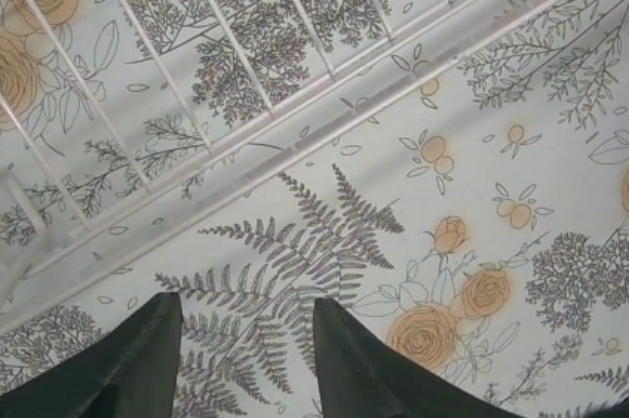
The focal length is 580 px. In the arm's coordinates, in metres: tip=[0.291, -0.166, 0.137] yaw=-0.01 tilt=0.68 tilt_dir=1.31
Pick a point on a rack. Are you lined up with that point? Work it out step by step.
Rack: at (49, 251)
Where the gripper would land if lowered straight down: (196, 220)
Offset right in the image ≈ -0.065 m
Offset up in the image ≈ -0.012 m
Image right, in the arm's axes = (cos(yaw), sin(yaw)) = (cos(-0.01), sin(-0.01)) = (1.000, -0.010)
Image up, in the arm's axes = (-sin(yaw), cos(yaw)) = (0.010, 1.000)
Move = offset right × image right + offset up × image up = -0.065 × (1.000, -0.010) + (-0.012) × (0.010, 1.000) = (-0.065, -0.011) m
Target = tip + move = (0.291, -0.166) + (-0.065, -0.011) = (0.226, -0.177) m
Length of the move = √((-0.065)² + (-0.011)²) = 0.066 m
Lined up (within 0.02 m)? 0.066 ≥ 0.02, so no
